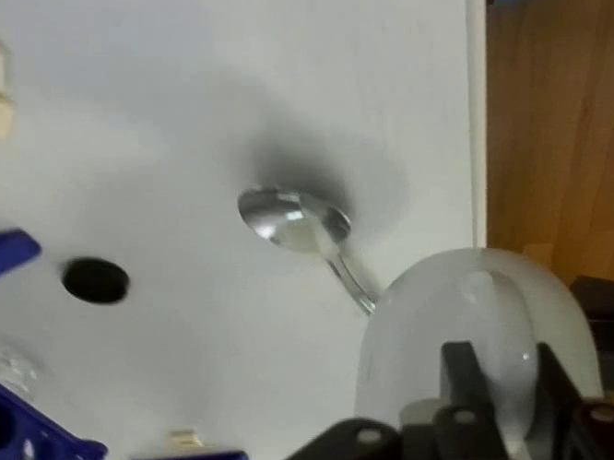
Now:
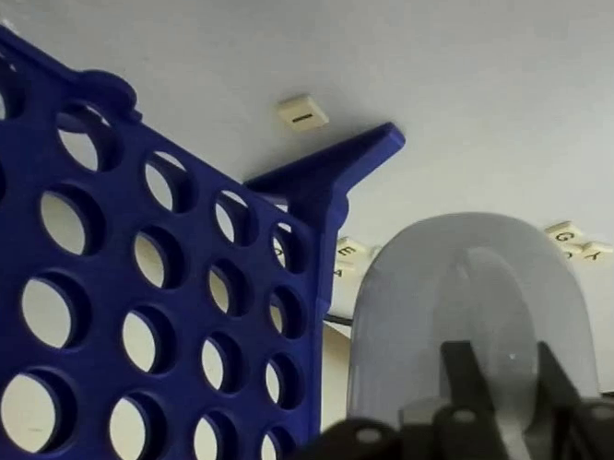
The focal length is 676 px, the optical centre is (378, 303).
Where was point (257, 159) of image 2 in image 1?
[149, 450]
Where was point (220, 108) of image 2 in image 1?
[136, 426]
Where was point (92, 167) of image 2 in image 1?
out of view
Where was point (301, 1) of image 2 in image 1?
[207, 394]
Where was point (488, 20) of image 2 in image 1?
[309, 417]
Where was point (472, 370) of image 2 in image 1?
on the gripper
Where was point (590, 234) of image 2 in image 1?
out of view
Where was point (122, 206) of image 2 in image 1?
out of view
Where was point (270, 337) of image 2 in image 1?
out of view
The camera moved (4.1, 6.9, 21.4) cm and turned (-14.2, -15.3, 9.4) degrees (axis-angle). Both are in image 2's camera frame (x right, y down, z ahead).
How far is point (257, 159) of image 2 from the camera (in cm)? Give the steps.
Same point in image 1: (149, 450)
Lens distortion: small
Without the rotation = (149, 450) rotated by (14.2, 15.3, -9.4) degrees = (353, 296)
Disparity in y = 296 − 159 = 137 px
Pixels from centre = 296 − 303 = -7 px
Depth = (focal length × move down − pixels from centre × move ahead) / disparity = (676 × 6.9 − (-7) × 21.4) / 137 = (4664.4 − (-149.8)) / 137 = 4814.2 / 137 = 35.1 cm
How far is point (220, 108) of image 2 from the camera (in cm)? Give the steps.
Same point in image 1: (136, 426)
Lens distortion: small
Without the rotation = (136, 426) rotated by (14.2, 15.3, -9.4) degrees = (337, 276)
Disparity in y = 276 − 108 = 168 px
Pixels from centre = 276 − 303 = -27 px
Depth = (focal length × move down − pixels from centre × move ahead) / disparity = (676 × 6.9 − (-27) × 21.4) / 168 = (4664.4 − (-577.8)) / 168 = 5242.2 / 168 = 31.2 cm
